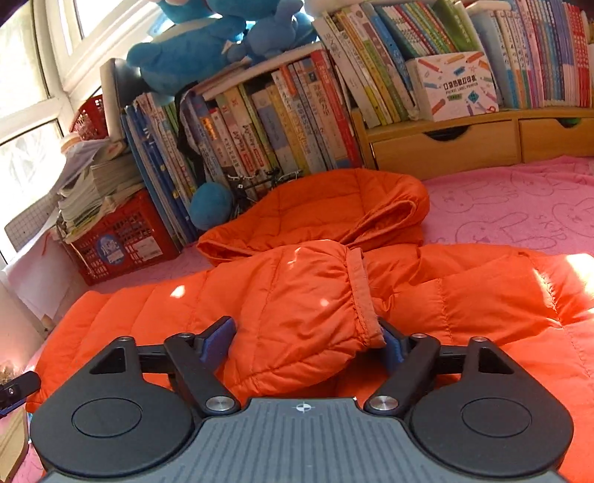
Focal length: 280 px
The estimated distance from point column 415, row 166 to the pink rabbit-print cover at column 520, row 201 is 15.3 cm.
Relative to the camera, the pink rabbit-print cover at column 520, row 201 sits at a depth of 25.1 cm.
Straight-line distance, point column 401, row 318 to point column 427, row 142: 29.3 cm.
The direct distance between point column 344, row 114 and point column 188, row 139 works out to 24.3 cm.
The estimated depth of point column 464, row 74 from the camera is 26.7 cm.
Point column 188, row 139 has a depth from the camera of 38.7 cm.
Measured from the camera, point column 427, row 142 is 33.0 cm away.
